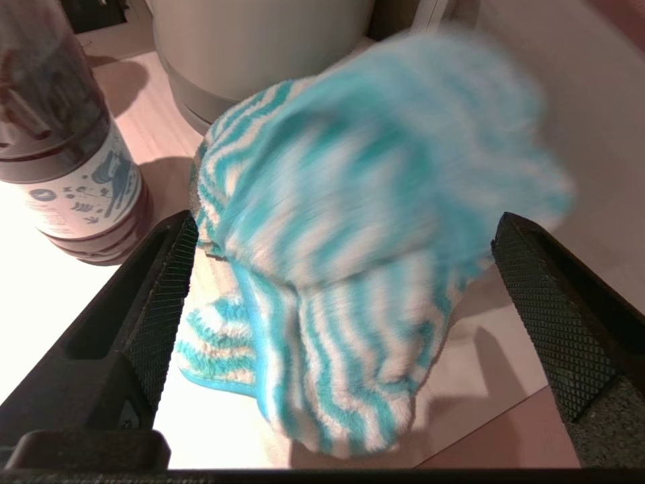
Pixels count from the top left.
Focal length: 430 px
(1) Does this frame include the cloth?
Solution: Yes.
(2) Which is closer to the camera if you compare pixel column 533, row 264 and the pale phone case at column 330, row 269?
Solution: I can't spot any pale phone case.
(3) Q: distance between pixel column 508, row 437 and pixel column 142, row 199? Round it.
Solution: 0.25 meters.
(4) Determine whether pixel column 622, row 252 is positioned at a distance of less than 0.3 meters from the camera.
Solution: Yes.
